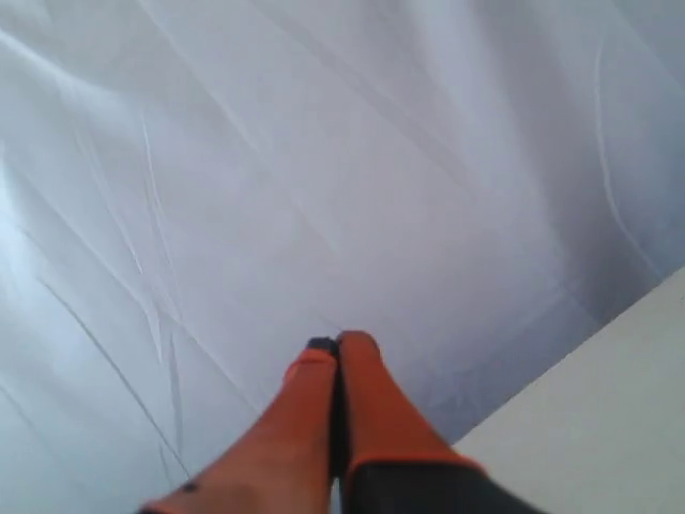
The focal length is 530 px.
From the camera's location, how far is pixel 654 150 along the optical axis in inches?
28.55

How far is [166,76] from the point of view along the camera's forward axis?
70.1 cm

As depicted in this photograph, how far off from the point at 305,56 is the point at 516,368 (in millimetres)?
540

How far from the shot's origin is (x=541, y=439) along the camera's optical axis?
56.6 cm

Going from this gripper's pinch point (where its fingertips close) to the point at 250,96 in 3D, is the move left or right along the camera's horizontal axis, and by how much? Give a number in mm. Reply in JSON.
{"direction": "left", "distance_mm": 120}

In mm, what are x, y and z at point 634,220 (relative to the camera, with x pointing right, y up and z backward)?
(414, 22, -752)

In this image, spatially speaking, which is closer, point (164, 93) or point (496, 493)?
point (496, 493)

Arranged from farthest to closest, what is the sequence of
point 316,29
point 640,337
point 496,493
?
point 316,29 > point 640,337 > point 496,493

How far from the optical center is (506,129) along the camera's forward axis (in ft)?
2.363

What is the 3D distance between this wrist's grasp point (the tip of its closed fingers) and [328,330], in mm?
660

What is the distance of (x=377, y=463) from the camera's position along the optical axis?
70 mm

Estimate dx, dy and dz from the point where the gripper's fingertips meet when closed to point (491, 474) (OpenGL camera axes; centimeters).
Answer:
(16.3, -22.6, -45.4)

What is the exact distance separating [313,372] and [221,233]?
664 millimetres

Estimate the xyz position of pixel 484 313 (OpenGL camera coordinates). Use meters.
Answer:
(0.210, -0.114, -0.775)

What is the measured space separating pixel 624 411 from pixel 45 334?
0.736 metres

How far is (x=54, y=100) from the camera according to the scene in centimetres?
70.9

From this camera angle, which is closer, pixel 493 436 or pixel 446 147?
pixel 493 436

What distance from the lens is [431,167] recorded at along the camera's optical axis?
0.729 m

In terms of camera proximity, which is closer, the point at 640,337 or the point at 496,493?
the point at 496,493

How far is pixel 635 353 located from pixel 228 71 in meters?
0.594

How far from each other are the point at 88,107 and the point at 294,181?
11.42 inches

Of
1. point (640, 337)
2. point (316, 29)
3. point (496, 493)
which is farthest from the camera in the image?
point (316, 29)

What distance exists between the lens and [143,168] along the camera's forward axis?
724 millimetres

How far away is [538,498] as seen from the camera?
0.495m

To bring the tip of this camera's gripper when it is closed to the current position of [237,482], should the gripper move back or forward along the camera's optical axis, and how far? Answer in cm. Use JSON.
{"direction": "back", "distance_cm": 5.5}

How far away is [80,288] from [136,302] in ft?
0.259

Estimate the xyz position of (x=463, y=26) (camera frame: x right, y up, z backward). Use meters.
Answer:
(0.158, 0.270, -0.684)
